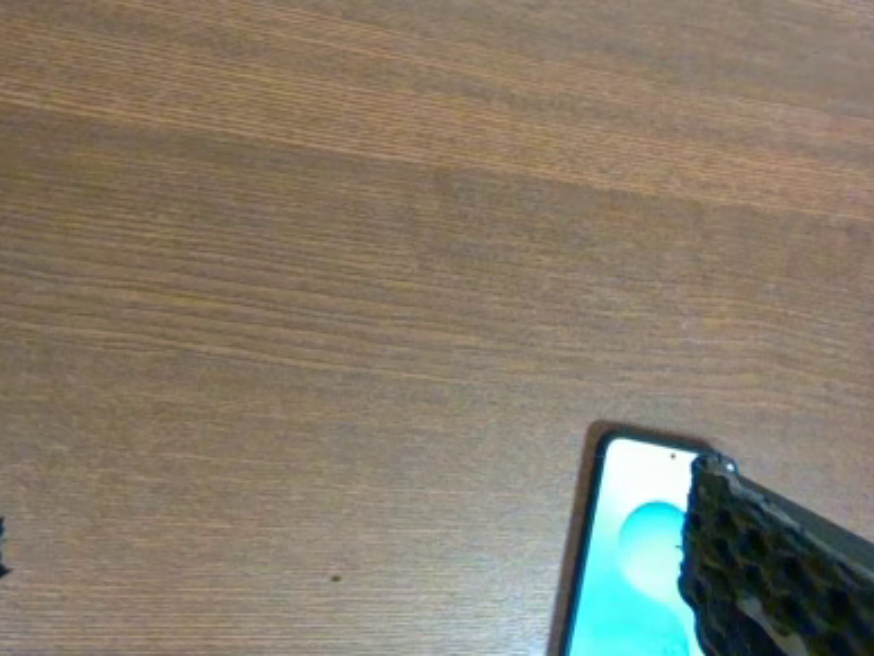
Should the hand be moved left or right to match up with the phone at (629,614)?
right
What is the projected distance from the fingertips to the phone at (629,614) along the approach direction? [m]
0.172 m
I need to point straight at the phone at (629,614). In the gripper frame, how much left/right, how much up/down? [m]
right by 0.141 m and down by 0.245 m
